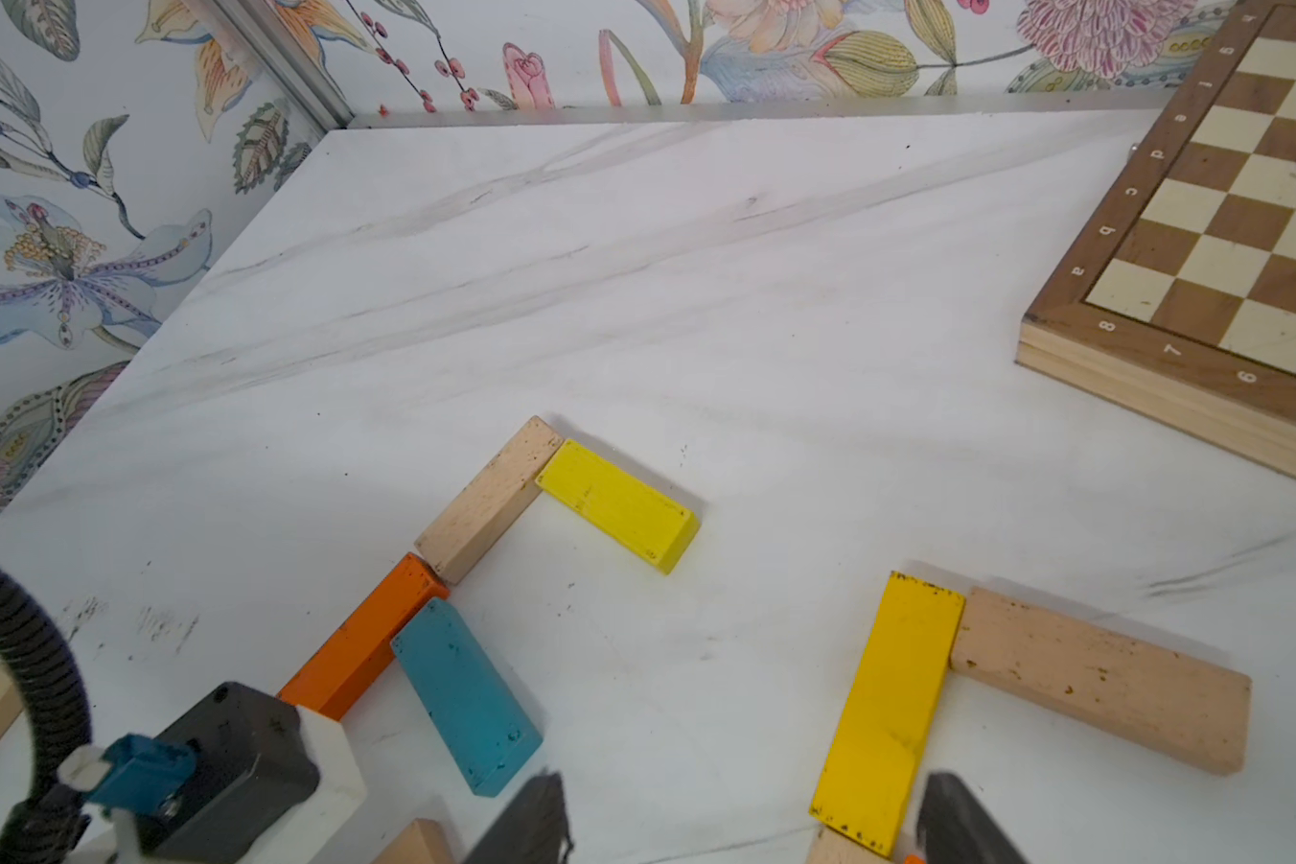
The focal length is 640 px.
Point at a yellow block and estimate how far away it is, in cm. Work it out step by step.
Position in the image: (888, 705)
Edge pixels: (846, 700), (929, 727)
Apparent size = √((929 − 846)² + (727 − 700)²) = 87 px
Actual size ≈ 3.0 cm
Depth = focal length × actual size / apparent size = 640 × 3.0 / 87 = 22.1 cm
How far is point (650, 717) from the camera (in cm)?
27.4
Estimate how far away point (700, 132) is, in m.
0.469
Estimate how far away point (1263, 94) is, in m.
0.306
